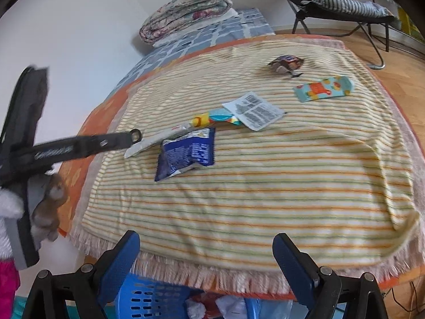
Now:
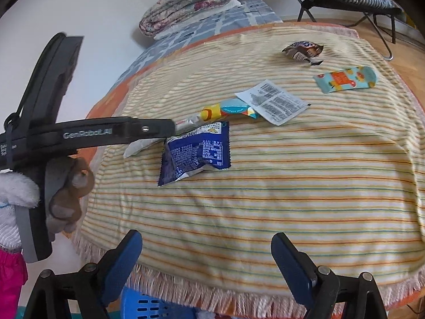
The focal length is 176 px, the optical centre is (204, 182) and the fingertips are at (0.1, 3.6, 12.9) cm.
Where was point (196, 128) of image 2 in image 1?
[188, 133]
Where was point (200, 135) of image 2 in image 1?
[190, 139]
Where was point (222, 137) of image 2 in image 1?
[208, 140]
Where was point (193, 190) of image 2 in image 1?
[184, 184]
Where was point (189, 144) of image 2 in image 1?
[182, 146]
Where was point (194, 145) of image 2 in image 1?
[185, 147]
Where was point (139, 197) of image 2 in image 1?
[137, 191]
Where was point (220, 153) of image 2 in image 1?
[206, 153]
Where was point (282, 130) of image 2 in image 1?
[260, 134]
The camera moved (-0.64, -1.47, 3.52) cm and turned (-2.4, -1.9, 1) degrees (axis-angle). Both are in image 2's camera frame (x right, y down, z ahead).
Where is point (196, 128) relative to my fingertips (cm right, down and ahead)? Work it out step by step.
In image 1: (188, 133)
Lens distortion: small
Corrected for the turn = (188, 133) rotated by (2.4, 1.9, -1) degrees = (193, 125)
Shift in x = 193 - 196 = -3 px, too small to triangulate
Depth by eye ≈ 19.7 cm
Right of the camera ≈ -0.9 cm
Down from the camera ≈ -6.3 cm
From the fingertips = (right, down, depth) - fingertips = (-0.9, -6.3, 19.7) - (0.1, 3.6, 12.9) = (-1.0, -9.9, 6.8) cm
Between the fingers? no
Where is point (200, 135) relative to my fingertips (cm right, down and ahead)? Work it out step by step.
In image 1: (190, 139)
Lens distortion: small
Corrected for the turn = (190, 139) rotated by (2.4, 1.9, -1) degrees = (195, 131)
Shift in x = 195 - 200 = -5 px, too small to triangulate
Depth by eye ≈ 17.9 cm
Right of the camera ≈ -0.5 cm
Down from the camera ≈ -4.9 cm
From the fingertips = (right, down, depth) - fingertips = (-0.5, -4.9, 17.9) - (0.1, 3.6, 12.9) = (-0.6, -8.5, 5.0) cm
Between the fingers? no
